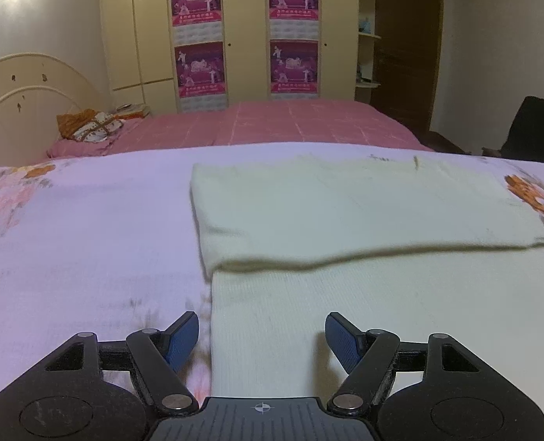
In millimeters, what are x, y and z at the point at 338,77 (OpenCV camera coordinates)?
(556, -1205, 2204)

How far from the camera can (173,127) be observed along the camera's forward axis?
4.552ft

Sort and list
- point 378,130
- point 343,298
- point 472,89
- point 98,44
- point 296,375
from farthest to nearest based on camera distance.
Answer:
1. point 472,89
2. point 98,44
3. point 378,130
4. point 343,298
5. point 296,375

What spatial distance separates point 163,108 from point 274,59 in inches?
38.37

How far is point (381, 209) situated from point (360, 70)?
9.195 feet

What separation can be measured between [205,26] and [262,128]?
1.452 m

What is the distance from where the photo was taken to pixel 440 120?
2964 millimetres

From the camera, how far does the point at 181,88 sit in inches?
83.78

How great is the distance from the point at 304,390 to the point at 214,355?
0.182 feet

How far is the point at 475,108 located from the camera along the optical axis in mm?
2308

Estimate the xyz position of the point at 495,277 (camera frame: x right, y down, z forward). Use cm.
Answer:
(19.9, 4.5, 20.1)

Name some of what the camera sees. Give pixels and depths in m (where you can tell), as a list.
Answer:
- wardrobe (146, 37): 1.835 m
- pink bed (282, 128): 1.119 m
- cloth (360, 216): 0.265 m
- cream headboard (9, 95)

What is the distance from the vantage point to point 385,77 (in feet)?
8.628

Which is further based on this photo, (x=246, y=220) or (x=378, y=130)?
(x=378, y=130)

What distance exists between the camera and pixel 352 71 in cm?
218.1

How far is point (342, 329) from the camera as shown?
11.6cm

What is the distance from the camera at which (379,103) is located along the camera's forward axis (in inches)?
109.63

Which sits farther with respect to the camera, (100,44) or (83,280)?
(100,44)
